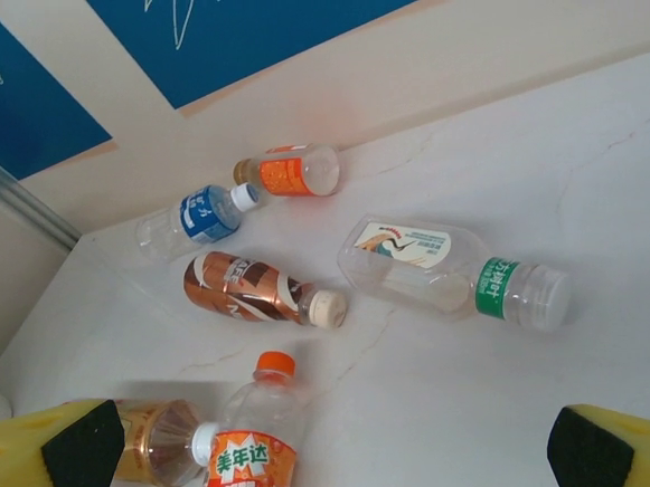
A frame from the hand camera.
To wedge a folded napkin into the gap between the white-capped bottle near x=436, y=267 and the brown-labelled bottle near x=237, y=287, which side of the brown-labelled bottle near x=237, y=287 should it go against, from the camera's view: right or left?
right
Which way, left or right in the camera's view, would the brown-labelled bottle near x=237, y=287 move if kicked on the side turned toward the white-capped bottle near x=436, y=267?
left
